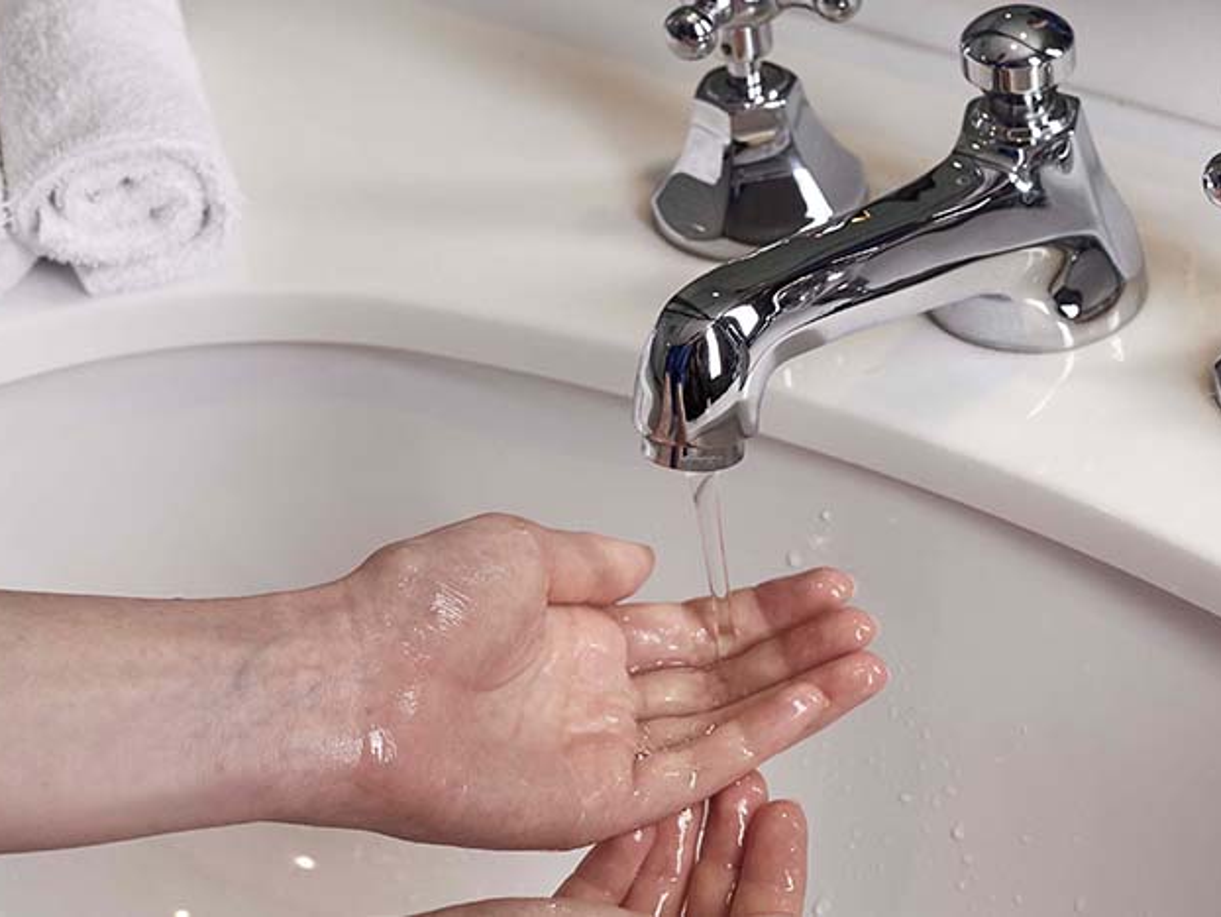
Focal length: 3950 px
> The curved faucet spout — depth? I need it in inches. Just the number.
39.1
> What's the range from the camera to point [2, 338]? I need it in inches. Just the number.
42.7
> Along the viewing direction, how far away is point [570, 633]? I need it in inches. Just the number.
39.7
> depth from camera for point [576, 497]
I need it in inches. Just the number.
44.0
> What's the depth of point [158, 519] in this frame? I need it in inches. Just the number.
44.7
